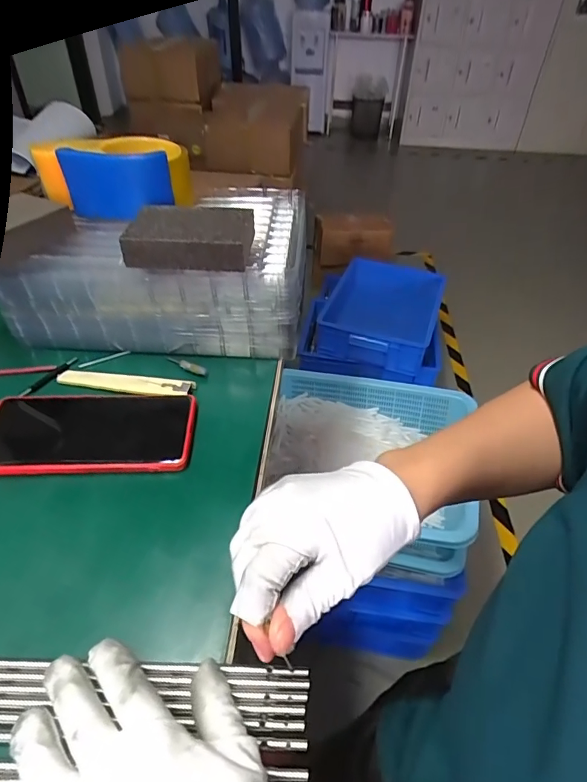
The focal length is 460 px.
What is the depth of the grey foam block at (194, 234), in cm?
39.6
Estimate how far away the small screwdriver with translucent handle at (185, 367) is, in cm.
44.5
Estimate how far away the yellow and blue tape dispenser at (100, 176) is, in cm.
45.8
